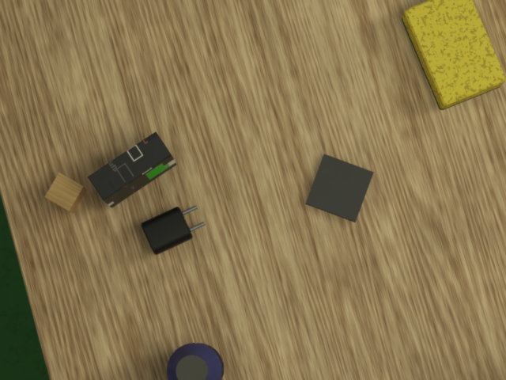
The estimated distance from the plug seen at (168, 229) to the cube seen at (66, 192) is 0.11 metres.
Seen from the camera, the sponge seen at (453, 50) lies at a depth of 1.41 metres.
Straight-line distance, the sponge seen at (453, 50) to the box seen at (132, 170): 0.36 metres.
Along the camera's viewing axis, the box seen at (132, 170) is 1.36 metres out.
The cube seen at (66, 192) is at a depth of 1.41 metres.
